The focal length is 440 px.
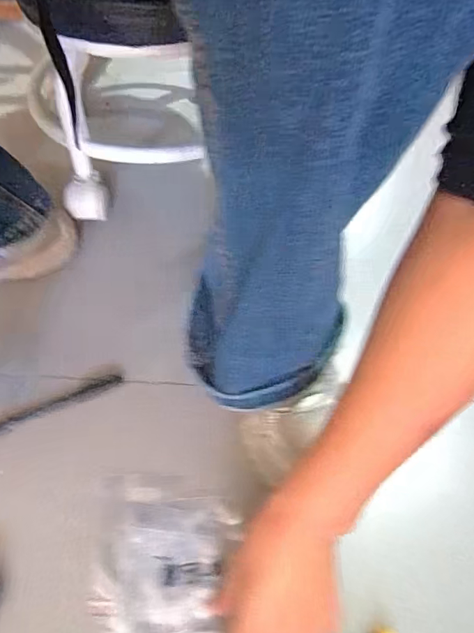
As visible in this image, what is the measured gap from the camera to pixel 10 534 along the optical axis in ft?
1.143

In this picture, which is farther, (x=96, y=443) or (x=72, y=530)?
(x=96, y=443)

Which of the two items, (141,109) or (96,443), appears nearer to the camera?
(96,443)

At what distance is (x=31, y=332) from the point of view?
45.1 centimetres

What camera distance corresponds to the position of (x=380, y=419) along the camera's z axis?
0.244 meters

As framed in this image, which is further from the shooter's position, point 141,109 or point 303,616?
point 141,109

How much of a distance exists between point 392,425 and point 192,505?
0.202m

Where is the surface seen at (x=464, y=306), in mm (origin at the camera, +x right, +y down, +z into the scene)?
(101, -5, 209)

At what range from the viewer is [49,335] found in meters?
0.462

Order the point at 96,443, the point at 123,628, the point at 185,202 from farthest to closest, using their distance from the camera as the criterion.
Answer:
the point at 185,202 → the point at 96,443 → the point at 123,628

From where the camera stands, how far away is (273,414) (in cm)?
36.1

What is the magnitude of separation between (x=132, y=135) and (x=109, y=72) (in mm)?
95

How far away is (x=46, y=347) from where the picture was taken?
454 mm

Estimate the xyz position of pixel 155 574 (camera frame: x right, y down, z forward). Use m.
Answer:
(-0.063, 0.199, 0.337)

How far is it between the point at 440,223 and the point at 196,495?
0.922ft

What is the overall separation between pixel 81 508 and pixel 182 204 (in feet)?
1.216

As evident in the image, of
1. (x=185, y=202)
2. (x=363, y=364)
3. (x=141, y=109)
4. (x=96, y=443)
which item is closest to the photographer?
(x=363, y=364)

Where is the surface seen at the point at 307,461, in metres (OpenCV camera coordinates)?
(0.042, 0.088, 0.274)

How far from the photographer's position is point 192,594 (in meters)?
0.327

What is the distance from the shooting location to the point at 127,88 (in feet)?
2.275

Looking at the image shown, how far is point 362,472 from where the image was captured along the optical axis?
0.254 meters

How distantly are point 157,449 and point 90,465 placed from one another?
0.062 m

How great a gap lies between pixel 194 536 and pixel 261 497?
6.1cm
